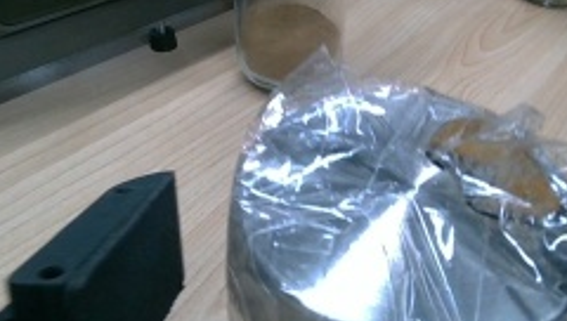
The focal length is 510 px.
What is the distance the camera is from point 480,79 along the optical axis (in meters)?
0.358

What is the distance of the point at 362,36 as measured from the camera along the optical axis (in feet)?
1.306

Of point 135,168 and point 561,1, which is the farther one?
point 561,1

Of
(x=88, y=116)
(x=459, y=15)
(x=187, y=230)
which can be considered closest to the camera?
(x=187, y=230)

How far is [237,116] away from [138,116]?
0.187ft

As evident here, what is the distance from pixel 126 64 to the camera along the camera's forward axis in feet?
1.151

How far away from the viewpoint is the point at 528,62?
0.380 m

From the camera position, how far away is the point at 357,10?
0.434m

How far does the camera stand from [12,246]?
22.9cm

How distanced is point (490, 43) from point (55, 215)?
334mm

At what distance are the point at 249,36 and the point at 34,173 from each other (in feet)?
0.449

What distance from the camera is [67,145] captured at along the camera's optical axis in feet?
0.932

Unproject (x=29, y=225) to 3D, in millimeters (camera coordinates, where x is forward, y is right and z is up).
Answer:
(239, -113, -29)

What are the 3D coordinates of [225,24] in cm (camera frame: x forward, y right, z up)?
(40.6, -4.4, 10.6)

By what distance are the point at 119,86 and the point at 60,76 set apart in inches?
1.57

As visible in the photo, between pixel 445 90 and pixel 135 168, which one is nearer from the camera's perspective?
pixel 135 168

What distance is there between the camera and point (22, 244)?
230 mm

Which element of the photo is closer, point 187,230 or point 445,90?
point 187,230

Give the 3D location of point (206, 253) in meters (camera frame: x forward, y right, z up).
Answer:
(0.228, -0.033, -0.041)

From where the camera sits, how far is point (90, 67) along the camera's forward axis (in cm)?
34.7

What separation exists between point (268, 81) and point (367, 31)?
0.126 metres

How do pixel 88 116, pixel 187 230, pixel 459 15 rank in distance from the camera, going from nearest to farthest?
pixel 187 230
pixel 88 116
pixel 459 15
